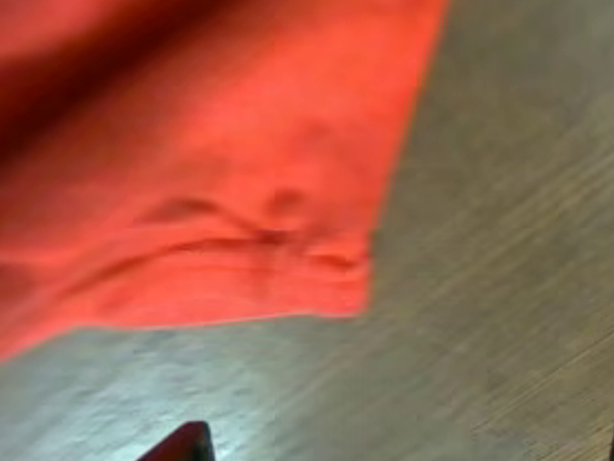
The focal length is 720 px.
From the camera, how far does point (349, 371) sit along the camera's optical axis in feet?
0.59

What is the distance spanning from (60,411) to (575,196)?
0.13 metres

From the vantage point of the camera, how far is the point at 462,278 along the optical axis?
16.9cm

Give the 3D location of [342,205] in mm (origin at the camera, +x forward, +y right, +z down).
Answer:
(160, 8, -6)

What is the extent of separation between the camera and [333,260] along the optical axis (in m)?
0.17

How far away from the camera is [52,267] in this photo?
166mm

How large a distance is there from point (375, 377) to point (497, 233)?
4.9 cm

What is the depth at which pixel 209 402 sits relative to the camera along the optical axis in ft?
0.61

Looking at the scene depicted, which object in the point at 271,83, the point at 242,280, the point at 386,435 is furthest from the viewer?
the point at 386,435

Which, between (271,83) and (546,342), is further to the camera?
(546,342)

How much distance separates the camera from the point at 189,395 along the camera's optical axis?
0.18 m

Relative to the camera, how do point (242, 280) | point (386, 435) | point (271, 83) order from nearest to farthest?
point (271, 83) < point (242, 280) < point (386, 435)

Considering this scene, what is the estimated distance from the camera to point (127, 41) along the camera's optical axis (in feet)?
0.48

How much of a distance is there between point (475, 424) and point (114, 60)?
125 millimetres

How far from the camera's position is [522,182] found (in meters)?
0.16

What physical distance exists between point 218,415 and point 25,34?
9.9cm

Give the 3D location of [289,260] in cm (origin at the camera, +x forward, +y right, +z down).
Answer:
(16.7, -0.3, 0.7)

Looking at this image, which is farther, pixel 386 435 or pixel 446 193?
pixel 386 435

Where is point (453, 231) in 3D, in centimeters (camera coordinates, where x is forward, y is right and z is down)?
(16.4, 3.4, 0.0)

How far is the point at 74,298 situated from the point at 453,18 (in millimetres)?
103

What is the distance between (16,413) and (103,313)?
0.122 ft

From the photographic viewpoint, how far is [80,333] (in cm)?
17.7

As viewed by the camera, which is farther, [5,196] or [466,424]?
[466,424]
